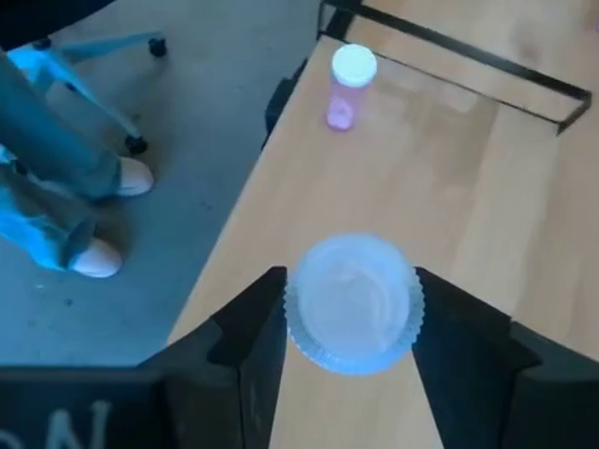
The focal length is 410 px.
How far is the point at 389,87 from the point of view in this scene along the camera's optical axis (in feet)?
0.99

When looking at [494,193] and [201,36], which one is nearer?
[494,193]

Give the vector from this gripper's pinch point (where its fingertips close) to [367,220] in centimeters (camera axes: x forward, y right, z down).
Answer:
(15.9, 3.4, -2.0)

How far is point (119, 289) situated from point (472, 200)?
3.559 feet

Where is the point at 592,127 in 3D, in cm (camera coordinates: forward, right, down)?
(47.0, 35.4, -11.7)

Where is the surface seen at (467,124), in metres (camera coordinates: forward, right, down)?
(0.296, 0.126, -0.076)

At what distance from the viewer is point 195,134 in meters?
1.30

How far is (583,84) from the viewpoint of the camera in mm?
490

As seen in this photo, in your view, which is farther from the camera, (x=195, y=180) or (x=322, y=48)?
(x=195, y=180)

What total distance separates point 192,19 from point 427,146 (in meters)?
1.45

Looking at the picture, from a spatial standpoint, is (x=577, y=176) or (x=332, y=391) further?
(x=577, y=176)

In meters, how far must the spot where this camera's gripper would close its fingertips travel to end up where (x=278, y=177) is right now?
0.17

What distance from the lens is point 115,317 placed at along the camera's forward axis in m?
1.11

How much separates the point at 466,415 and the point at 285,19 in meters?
1.60

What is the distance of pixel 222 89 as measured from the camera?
136.1cm

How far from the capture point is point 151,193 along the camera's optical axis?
1.23 metres

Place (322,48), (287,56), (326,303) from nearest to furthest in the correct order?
(326,303), (322,48), (287,56)

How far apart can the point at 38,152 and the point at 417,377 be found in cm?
92.7

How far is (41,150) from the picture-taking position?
86.4 cm

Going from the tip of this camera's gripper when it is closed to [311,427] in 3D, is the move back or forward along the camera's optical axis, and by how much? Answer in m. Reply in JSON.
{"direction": "forward", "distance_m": 0.118}

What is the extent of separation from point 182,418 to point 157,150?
1339 millimetres

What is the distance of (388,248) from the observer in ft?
0.30

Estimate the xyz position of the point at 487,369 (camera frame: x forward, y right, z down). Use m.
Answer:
(0.065, 0.031, 0.024)

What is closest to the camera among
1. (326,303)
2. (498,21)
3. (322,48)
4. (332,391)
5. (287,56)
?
(326,303)

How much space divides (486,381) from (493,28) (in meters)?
0.57

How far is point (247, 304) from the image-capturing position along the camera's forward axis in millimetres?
83

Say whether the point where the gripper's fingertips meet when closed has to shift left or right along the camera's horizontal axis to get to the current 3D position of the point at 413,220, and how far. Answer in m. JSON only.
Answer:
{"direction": "right", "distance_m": 0.065}
